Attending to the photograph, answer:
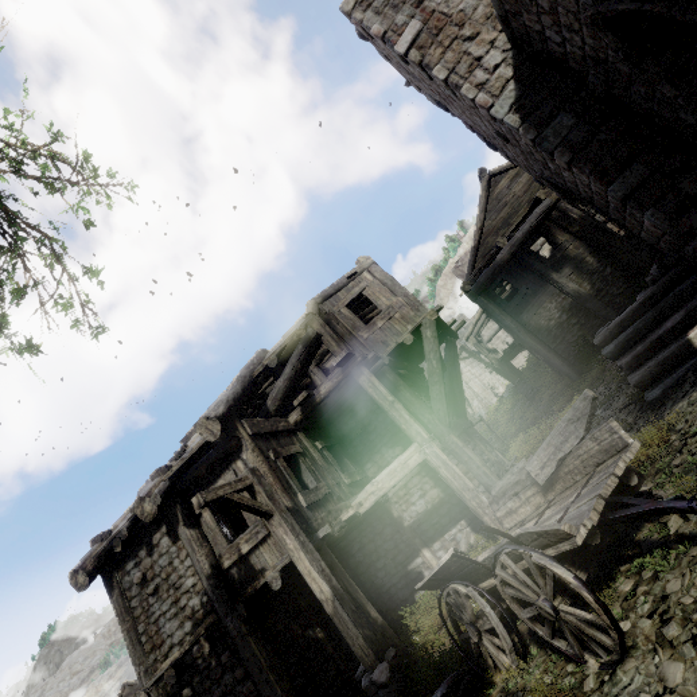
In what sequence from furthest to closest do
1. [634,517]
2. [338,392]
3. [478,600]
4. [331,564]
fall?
[338,392] > [331,564] > [478,600] > [634,517]

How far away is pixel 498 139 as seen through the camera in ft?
39.8

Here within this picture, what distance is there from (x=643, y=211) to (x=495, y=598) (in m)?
7.05

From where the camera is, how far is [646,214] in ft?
26.4

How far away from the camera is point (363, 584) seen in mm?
12520

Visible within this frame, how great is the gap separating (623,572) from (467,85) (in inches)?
363

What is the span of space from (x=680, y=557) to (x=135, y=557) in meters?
10.2

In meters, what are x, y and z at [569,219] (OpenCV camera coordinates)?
(9.26, -5.40, 18.83)

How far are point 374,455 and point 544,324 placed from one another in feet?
35.2

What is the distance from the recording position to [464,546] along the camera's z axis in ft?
37.5

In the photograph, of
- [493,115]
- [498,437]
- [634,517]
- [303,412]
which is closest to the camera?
[634,517]

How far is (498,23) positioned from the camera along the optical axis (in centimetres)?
903

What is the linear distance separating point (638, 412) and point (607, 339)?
2239 millimetres

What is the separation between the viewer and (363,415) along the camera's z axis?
1319cm

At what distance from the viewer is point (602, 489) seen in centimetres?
442

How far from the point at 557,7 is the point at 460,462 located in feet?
32.1

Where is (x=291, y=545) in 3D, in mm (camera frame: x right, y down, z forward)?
(-971, 3287, 7122)

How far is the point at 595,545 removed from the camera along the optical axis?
458 cm

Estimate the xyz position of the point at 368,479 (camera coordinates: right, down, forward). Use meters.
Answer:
(0.53, 3.86, 12.70)

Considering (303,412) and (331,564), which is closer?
(331,564)

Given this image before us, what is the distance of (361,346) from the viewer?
13.4 m

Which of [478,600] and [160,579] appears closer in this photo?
[478,600]

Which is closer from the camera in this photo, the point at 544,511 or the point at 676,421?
the point at 544,511
